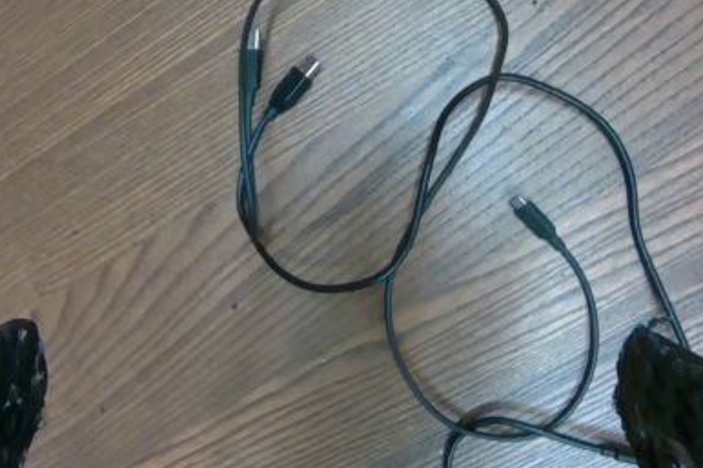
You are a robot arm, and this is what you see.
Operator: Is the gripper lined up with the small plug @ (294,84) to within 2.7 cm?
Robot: No
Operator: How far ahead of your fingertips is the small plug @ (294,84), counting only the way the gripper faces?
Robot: Approx. 0.284 m
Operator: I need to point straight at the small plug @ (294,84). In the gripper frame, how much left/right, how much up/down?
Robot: Left: 0.028 m / down: 0.058 m
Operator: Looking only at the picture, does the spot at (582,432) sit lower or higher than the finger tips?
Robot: Lower
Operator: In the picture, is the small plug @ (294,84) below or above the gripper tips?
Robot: Above
